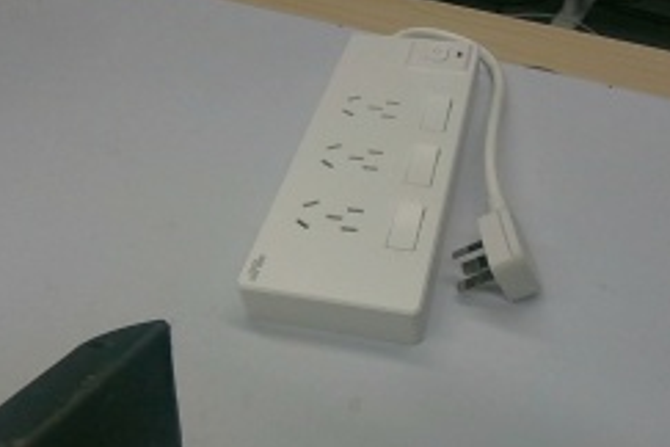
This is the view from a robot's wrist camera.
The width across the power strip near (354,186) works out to 8.6 centimeters.
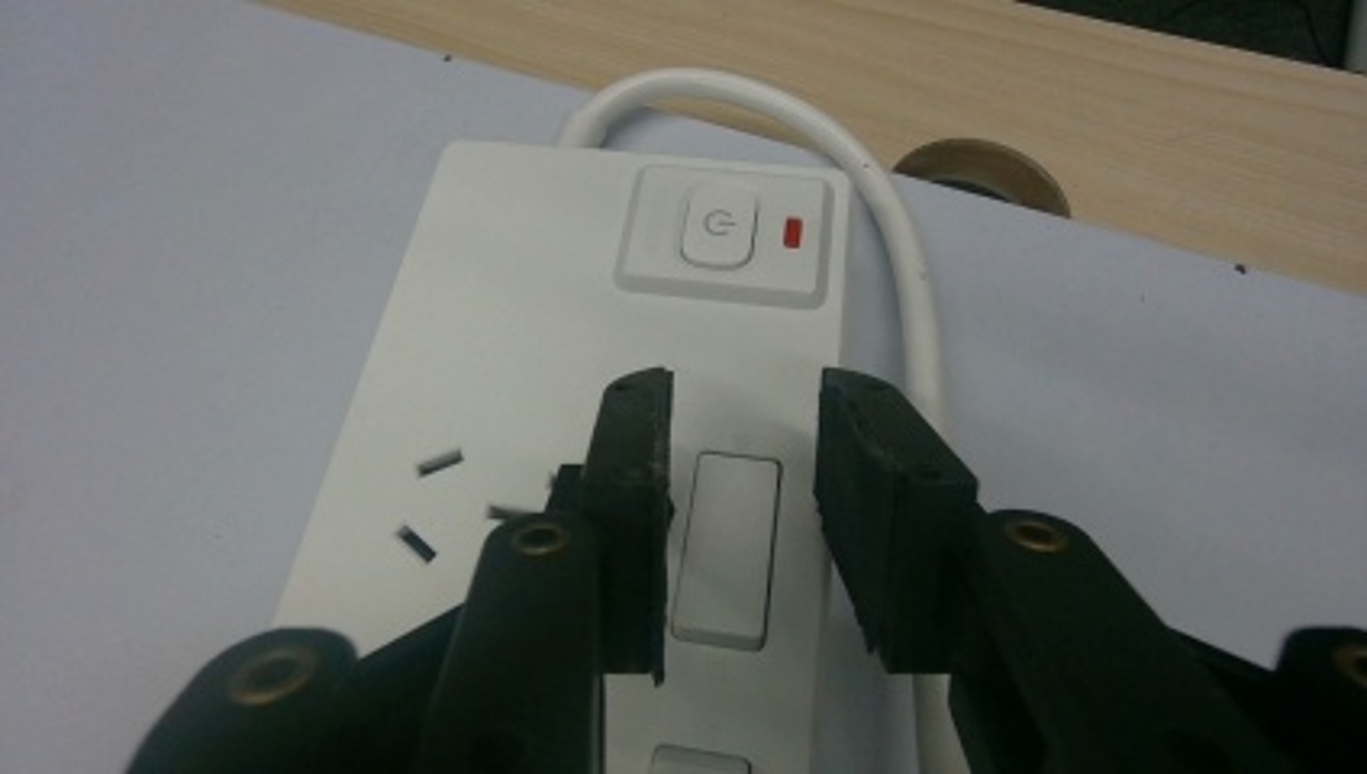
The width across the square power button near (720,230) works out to 1.3 centimeters.
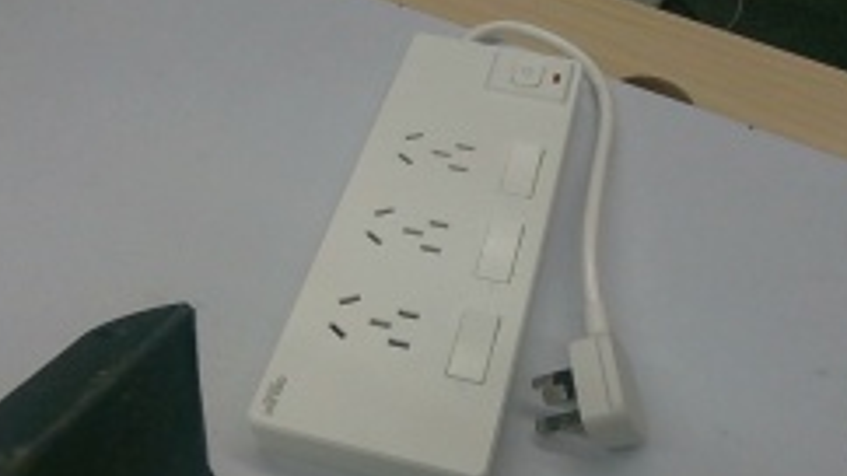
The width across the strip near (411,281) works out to 8.3 centimeters.
